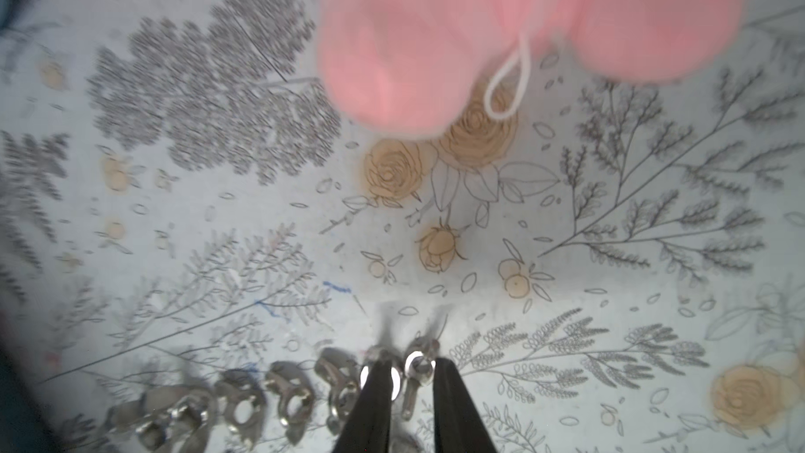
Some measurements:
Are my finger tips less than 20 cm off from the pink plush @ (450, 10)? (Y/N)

Y

